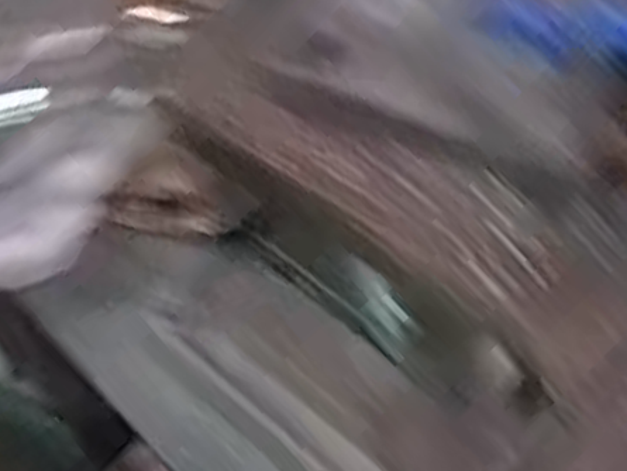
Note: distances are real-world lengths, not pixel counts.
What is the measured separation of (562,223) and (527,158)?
0.032m

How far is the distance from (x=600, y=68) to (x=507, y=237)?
0.267ft

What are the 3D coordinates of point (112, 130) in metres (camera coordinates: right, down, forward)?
(-0.092, -0.048, 0.468)

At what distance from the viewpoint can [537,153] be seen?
17.31 inches

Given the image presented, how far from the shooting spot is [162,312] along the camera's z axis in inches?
29.22

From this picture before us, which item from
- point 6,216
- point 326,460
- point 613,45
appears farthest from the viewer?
point 326,460

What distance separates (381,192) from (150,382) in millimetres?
330

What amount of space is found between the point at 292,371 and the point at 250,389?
34 mm

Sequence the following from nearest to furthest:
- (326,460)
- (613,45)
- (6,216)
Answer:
(613,45) < (6,216) < (326,460)

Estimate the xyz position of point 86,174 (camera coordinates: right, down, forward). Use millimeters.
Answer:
(-105, -28, 473)

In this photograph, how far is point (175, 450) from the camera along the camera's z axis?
0.731 meters

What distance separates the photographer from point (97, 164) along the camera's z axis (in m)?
0.473

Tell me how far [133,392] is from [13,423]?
0.537 meters

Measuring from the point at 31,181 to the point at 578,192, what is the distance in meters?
0.242

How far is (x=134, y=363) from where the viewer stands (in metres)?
0.737

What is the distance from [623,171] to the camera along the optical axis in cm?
42.9

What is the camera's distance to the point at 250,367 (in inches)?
29.09

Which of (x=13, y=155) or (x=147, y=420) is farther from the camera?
(x=147, y=420)

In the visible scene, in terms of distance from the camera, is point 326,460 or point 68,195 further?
point 326,460

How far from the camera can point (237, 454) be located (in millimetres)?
730

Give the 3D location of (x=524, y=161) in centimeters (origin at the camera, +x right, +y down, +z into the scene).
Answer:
(9.2, -3.2, 44.1)

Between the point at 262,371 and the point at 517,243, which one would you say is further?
the point at 262,371

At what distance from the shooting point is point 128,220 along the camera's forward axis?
0.758m
